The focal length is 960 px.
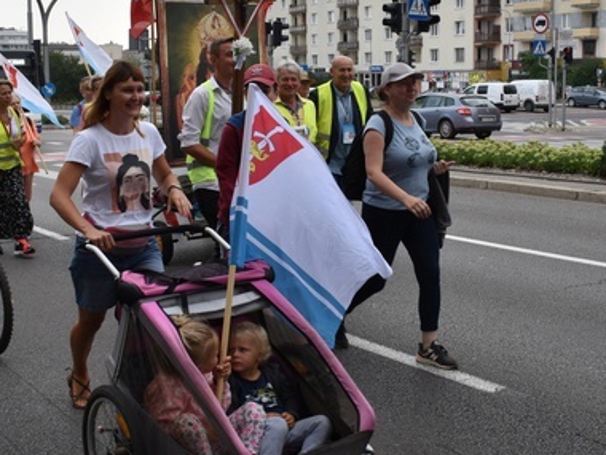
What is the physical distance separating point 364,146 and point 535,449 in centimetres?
193

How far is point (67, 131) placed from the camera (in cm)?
4427

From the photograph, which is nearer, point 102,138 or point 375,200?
point 102,138

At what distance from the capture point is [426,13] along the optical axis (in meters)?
18.2

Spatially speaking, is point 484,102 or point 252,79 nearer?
point 252,79

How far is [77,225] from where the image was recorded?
440 cm

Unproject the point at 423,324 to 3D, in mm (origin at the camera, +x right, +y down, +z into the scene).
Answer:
(736, 593, 5864)

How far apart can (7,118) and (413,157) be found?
20.0 ft

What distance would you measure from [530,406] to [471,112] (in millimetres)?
27156

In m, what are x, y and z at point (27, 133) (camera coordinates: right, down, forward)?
(-2.89, -0.99, 10.19)

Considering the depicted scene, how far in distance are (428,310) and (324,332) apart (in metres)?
2.06

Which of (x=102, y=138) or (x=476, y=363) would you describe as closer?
(x=102, y=138)

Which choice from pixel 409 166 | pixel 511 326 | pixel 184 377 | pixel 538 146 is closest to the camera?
pixel 184 377

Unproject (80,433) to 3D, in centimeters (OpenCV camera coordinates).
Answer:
(-115, 106, 503)

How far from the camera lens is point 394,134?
5.51 m

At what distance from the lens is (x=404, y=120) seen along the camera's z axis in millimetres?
5596

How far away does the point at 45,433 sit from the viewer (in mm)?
5016

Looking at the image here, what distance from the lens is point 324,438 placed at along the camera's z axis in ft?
11.9

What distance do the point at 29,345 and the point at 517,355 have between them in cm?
330

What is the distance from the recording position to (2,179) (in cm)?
1029

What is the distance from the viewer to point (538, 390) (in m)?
5.39

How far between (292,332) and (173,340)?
53 cm

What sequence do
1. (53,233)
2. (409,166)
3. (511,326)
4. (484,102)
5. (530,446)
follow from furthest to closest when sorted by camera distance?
(484,102)
(53,233)
(511,326)
(409,166)
(530,446)
